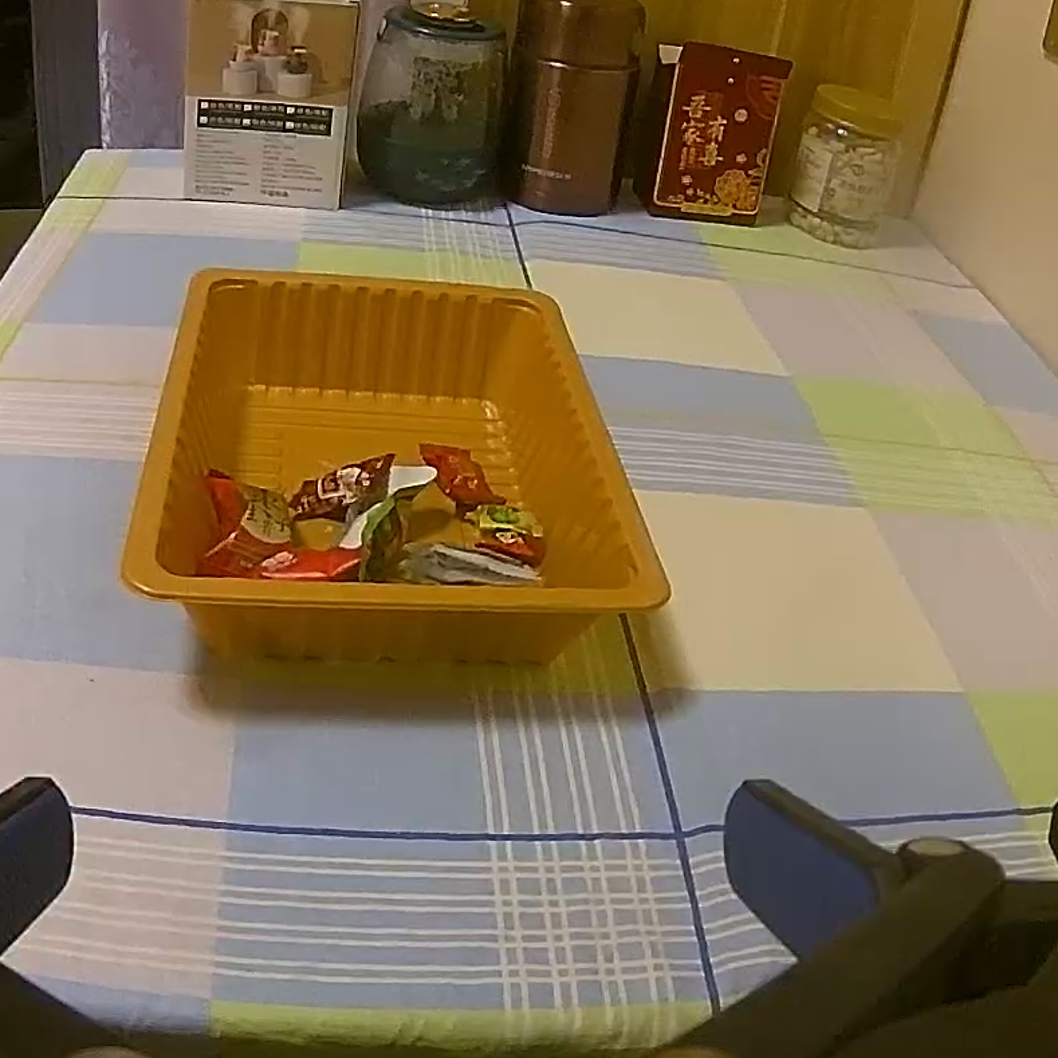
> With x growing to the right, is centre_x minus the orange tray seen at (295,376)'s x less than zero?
no
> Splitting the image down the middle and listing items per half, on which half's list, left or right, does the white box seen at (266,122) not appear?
right
